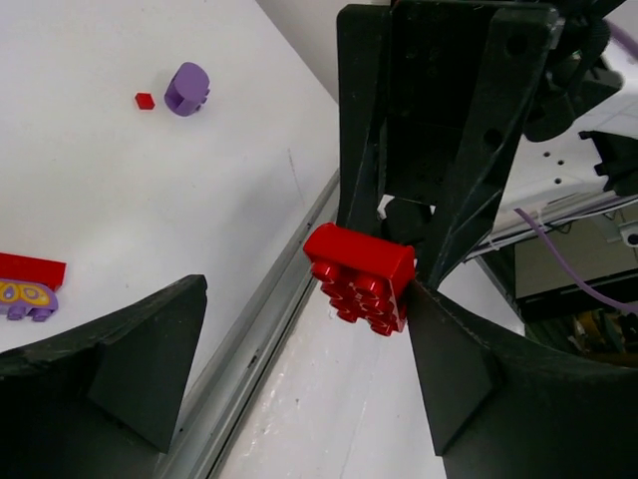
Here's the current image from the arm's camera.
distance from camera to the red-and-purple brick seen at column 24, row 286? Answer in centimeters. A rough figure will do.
28
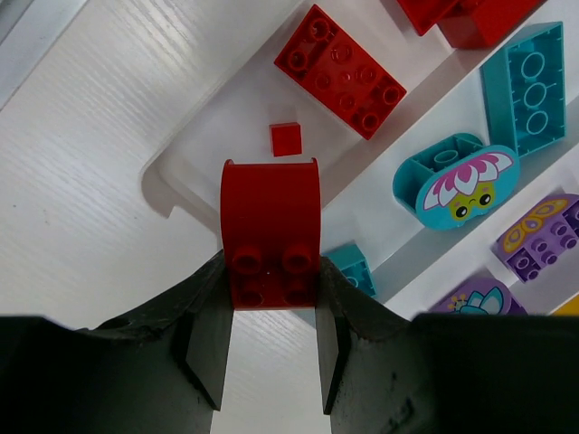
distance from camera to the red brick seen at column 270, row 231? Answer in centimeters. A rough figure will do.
12
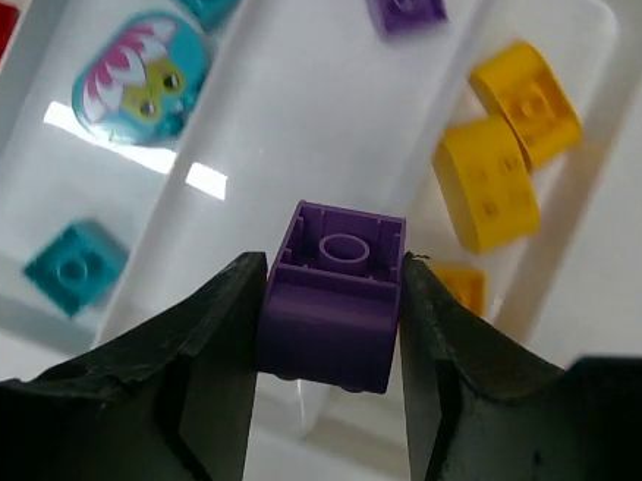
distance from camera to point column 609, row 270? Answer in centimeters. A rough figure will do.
31
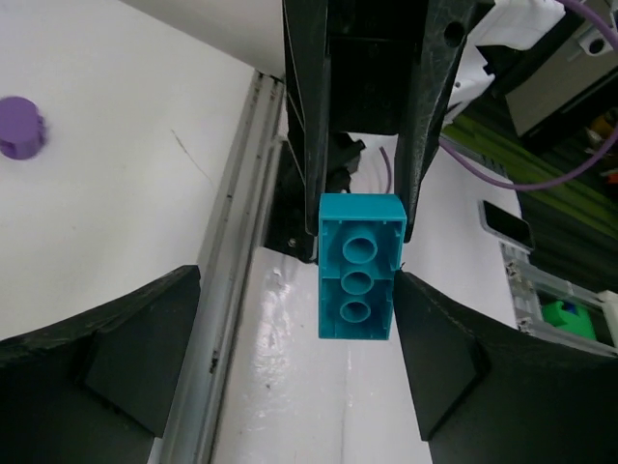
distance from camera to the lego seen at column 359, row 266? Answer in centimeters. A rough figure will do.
15
